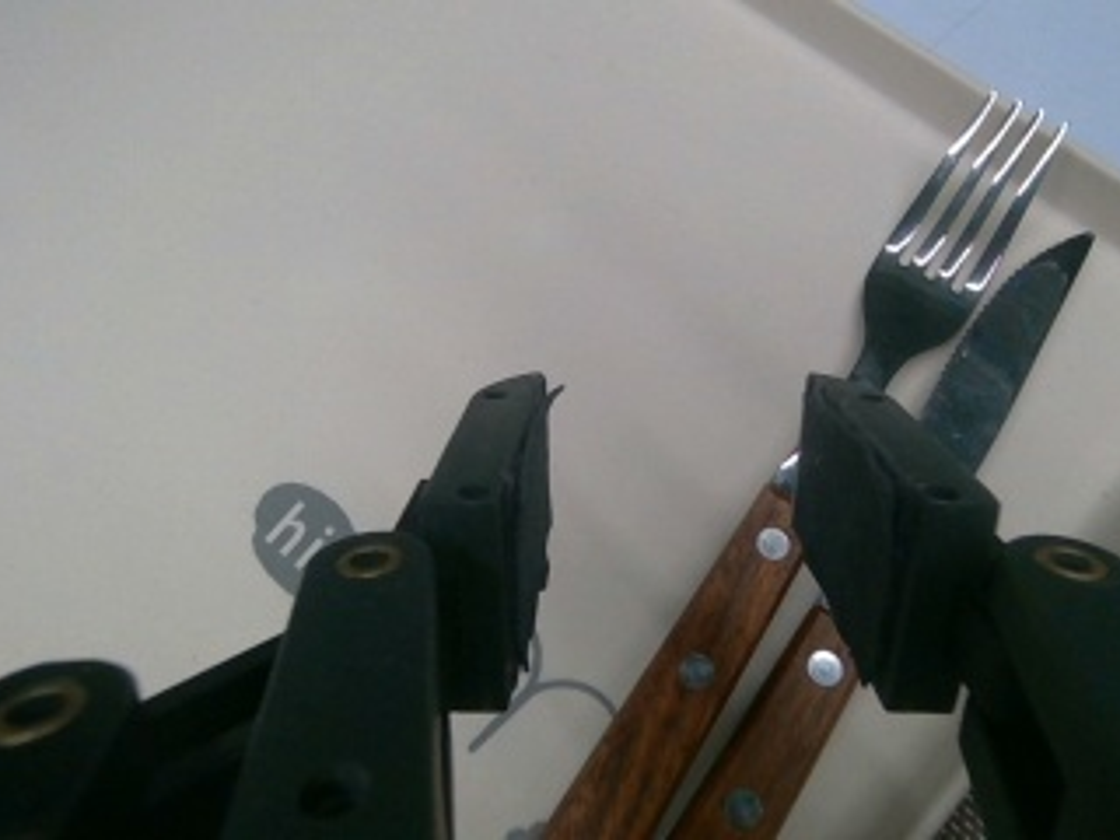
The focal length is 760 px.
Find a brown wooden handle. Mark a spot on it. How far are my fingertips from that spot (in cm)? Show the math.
Where the fingertips would meet: pixel (675, 464), depth ~ 11.2 cm
Brown wooden handle: pixel (614, 806), depth ~ 12.4 cm
Ahead = object depth - fingertip depth = 12.4 - 11.2 = 1.2 cm
Right of the fingertips ~ -0.9 cm
Down from the fingertips ~ 5.7 cm
Straight-line distance = sqrt(ahead**2 + right**2 + down**2) = sqrt(1.2**2 + (-0.9)**2 + 5.7**2) = 5.9 cm
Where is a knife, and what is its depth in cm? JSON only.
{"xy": [754, 785], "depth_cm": 12.5}
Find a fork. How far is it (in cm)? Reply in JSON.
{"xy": [922, 299], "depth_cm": 16.6}
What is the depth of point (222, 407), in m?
0.17
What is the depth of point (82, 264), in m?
0.18
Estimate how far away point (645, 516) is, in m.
0.15
